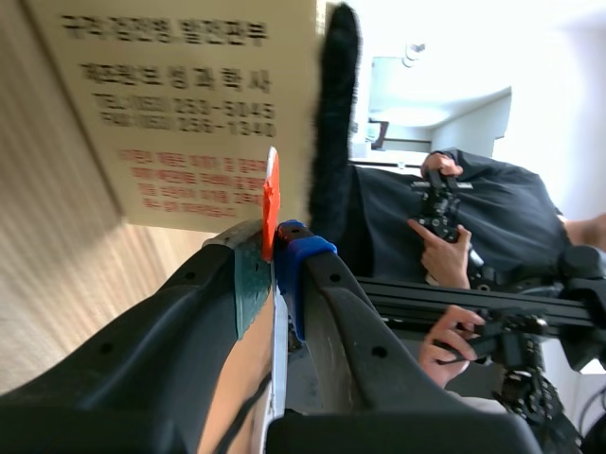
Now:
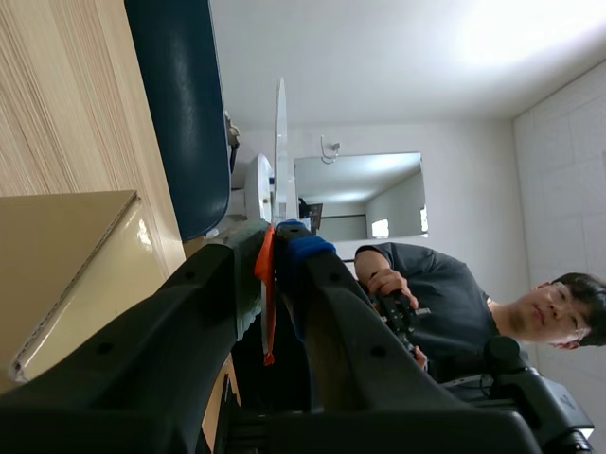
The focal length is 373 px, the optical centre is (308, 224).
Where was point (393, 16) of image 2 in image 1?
out of view
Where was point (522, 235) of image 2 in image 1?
out of view
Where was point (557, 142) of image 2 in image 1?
out of view
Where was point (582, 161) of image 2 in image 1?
out of view
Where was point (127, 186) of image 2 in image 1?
out of view
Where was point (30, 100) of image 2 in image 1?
out of view
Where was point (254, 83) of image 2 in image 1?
out of view
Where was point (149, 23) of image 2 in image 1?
out of view
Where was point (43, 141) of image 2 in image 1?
out of view
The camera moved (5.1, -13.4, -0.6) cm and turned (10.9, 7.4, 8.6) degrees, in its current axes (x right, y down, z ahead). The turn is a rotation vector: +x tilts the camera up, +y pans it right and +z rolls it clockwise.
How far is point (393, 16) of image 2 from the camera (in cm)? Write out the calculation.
Match in image 1: out of view, so can't triangulate
Depth ≈ 148.6 cm
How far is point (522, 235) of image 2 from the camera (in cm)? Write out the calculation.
Match in image 1: out of view, so can't triangulate
Depth ≈ 253.8 cm
